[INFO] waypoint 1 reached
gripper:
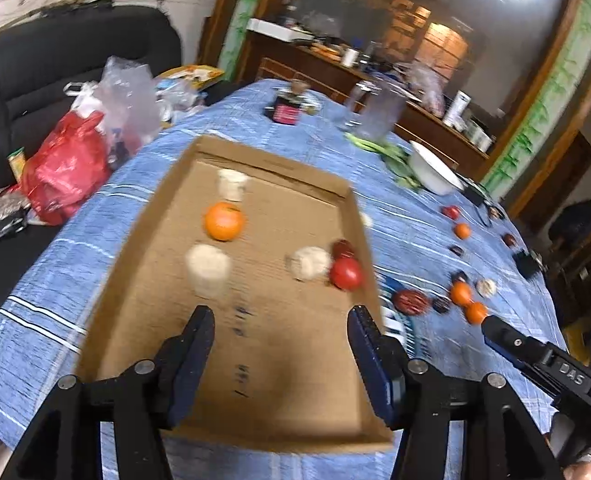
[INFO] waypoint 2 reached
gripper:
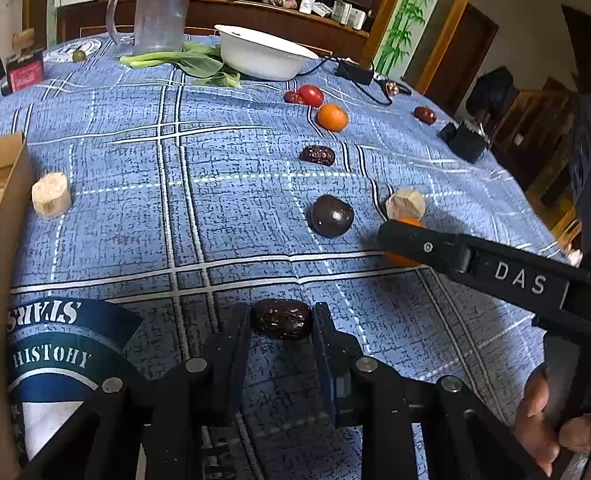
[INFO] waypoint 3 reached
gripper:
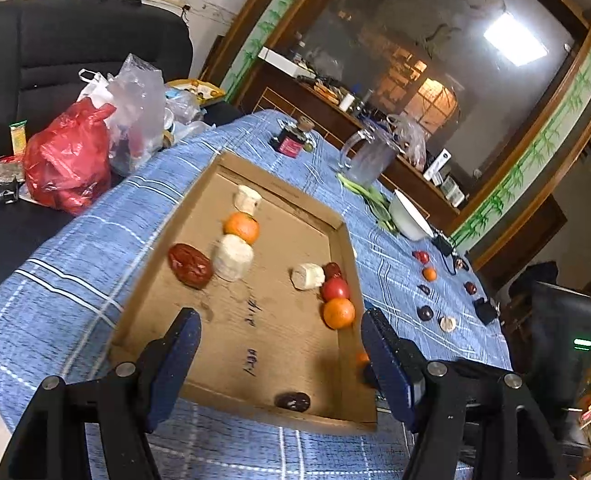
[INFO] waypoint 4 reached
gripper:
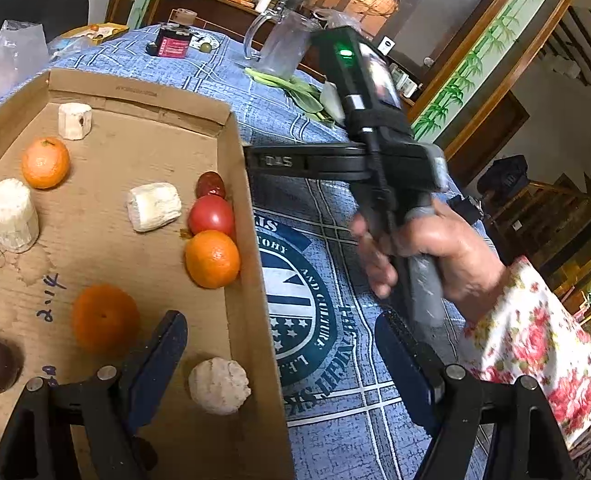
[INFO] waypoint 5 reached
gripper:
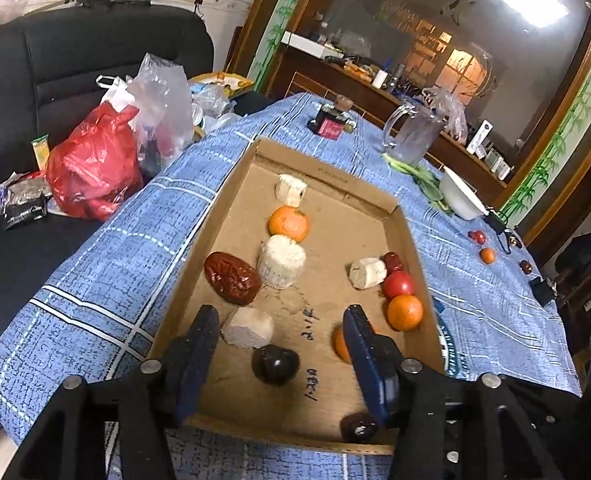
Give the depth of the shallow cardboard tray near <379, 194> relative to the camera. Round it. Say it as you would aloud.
fourteen inches
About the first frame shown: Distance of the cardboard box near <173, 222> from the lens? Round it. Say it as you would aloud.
ten inches
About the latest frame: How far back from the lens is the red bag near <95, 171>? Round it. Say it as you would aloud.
eighteen inches
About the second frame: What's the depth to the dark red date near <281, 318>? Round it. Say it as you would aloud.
five inches
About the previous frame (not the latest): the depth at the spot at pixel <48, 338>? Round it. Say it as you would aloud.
four inches
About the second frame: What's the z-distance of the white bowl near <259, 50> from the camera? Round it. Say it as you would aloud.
eleven inches
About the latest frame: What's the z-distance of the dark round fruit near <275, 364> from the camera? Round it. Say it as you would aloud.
six inches
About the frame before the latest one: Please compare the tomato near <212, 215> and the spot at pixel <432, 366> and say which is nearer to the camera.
the spot at pixel <432, 366>
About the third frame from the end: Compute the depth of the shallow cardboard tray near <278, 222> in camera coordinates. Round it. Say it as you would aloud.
fifteen inches
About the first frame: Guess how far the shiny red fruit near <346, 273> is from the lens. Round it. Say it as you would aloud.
ten inches
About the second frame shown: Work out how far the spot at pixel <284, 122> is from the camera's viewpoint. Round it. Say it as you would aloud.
ten inches
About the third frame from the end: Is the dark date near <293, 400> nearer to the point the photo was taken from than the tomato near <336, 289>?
yes
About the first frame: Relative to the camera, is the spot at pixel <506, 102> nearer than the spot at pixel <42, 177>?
no
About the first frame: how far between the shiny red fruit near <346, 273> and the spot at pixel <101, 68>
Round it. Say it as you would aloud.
forty-two inches
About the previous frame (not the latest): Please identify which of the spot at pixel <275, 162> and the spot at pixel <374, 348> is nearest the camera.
the spot at pixel <275, 162>
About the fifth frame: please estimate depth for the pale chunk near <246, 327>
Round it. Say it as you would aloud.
six inches
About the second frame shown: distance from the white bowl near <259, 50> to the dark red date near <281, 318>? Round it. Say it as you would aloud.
twelve inches
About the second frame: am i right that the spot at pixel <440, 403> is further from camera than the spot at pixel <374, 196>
no
